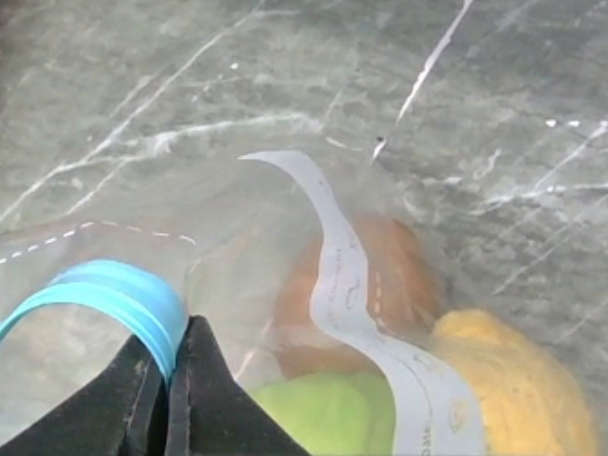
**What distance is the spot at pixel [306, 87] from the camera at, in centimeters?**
about 44.0 centimeters

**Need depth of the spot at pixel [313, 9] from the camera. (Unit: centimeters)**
about 45.7 centimeters

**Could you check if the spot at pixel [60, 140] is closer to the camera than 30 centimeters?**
no

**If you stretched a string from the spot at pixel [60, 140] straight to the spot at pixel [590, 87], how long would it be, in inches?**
about 11.5 inches

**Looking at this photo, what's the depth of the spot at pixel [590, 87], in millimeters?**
about 410 millimeters

